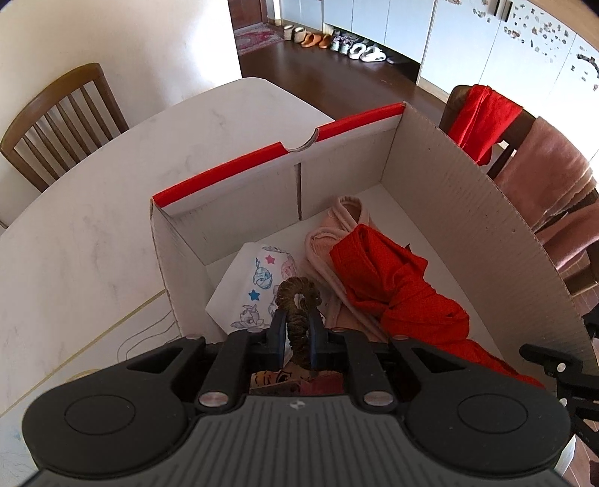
### Which has the larger distance to the camera, the surface at [469, 320] or the surface at [527, 299]?
A. the surface at [527, 299]
B. the surface at [469, 320]
B

### Is the surface at [261, 64] more in the foreground than the surface at [349, 311]?
A. No
B. Yes
A

### Does the surface at [505, 95] appear closer to the camera than the surface at [520, 120] in this picture?
A. Yes
B. No
B

### Where along the depth axis is the surface at [143, 131], counting from the camera?
A. 34.7 centimeters
B. 154.9 centimeters
C. 16.4 centimeters
D. 73.3 centimeters
A

